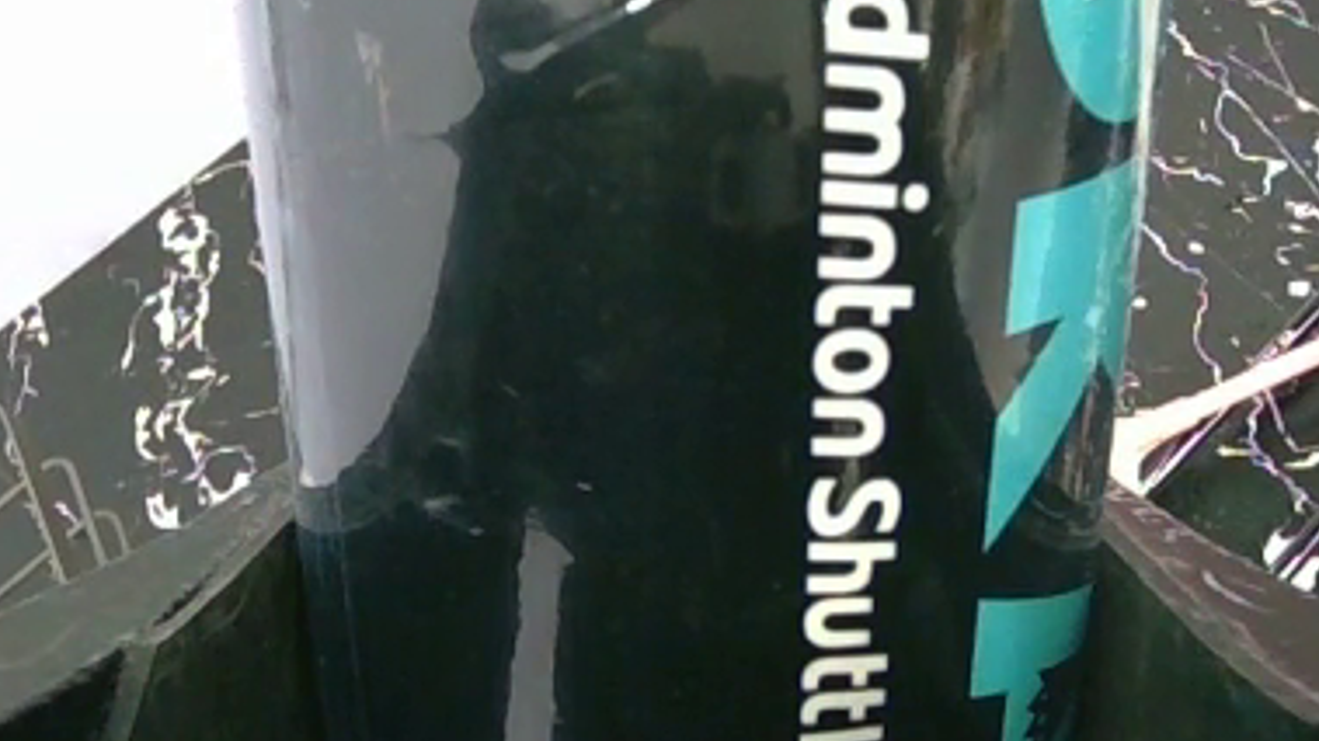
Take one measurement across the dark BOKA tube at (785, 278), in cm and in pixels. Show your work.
Real size ≈ 5.8 cm
Edges: (273, 278), (1129, 278)
Size in the image = 1129 - 273 = 856 px
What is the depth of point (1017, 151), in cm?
7.9
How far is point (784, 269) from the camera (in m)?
0.077
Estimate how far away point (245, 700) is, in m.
0.106
